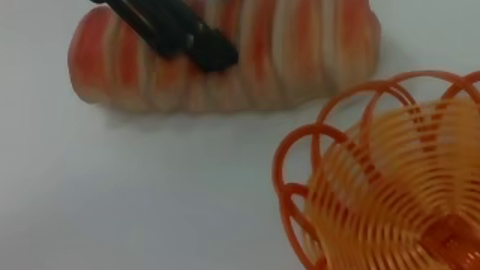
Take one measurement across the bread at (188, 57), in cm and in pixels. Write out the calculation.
Real size ≈ 14.0 cm
Edges: (70, 72), (380, 33)
Size in the image = √((380 − 70)² + (72 − 33)²) = 312 px
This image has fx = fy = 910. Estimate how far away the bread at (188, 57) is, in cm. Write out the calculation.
Distance from the camera = focal length × real size ÷ size in the image = 910 × 14.0 ÷ 312 = 40.8 cm
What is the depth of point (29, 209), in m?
0.395
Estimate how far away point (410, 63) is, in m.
0.418
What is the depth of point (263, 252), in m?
0.355
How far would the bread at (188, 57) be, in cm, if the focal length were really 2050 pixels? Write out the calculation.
Distance from the camera = focal length × real size ÷ size in the image = 2050 × 14.0 ÷ 312 = 92.0 cm
